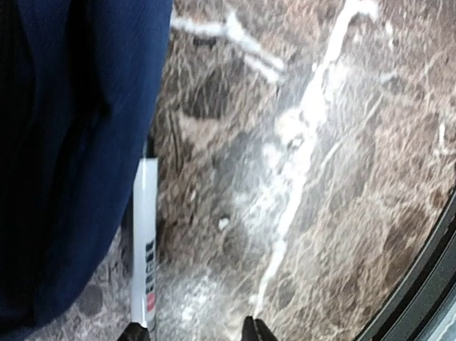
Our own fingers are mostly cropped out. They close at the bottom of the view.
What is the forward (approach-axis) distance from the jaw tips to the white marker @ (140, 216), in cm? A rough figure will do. I'd say 3 cm.
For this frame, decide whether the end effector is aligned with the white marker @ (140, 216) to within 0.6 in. no
